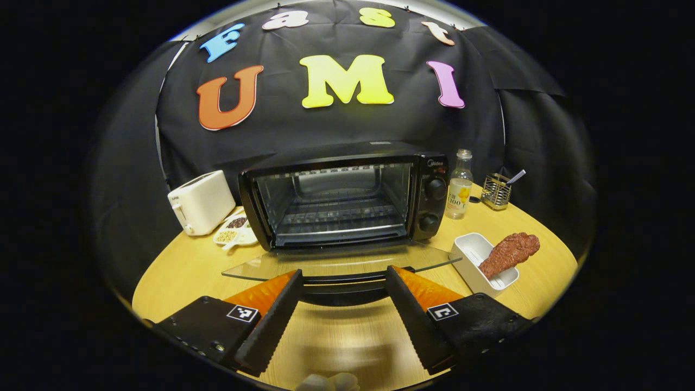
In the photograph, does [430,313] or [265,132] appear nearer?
[430,313]

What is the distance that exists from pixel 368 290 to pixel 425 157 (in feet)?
0.676

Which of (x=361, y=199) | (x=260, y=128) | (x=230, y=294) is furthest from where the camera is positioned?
(x=260, y=128)

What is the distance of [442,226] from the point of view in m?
0.347

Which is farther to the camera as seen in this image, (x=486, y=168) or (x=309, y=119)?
(x=486, y=168)

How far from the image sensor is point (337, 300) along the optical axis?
0.131 metres

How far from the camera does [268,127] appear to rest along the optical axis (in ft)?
1.707

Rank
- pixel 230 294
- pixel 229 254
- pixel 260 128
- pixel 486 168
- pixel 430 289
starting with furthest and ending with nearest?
1. pixel 486 168
2. pixel 260 128
3. pixel 229 254
4. pixel 230 294
5. pixel 430 289

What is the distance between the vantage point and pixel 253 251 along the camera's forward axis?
32.0 cm

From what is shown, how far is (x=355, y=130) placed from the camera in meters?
0.563

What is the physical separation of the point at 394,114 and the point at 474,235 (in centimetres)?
52.8

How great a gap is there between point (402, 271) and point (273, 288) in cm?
10.3

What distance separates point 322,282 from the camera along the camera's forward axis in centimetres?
14.1

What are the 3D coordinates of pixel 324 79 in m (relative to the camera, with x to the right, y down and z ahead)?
(-0.074, -0.493, 0.483)

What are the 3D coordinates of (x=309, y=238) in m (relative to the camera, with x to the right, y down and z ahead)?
(-0.065, 0.081, 0.302)

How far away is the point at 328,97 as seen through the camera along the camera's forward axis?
1.676 ft

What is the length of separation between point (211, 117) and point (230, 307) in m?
0.739

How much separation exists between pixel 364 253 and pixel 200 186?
45.5 centimetres

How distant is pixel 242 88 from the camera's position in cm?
43.8

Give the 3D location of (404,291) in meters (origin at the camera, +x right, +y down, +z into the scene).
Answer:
(0.040, 0.071, 0.097)

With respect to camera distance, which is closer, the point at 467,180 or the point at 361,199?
the point at 467,180

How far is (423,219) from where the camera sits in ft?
0.872

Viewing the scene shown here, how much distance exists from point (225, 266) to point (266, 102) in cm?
59.1
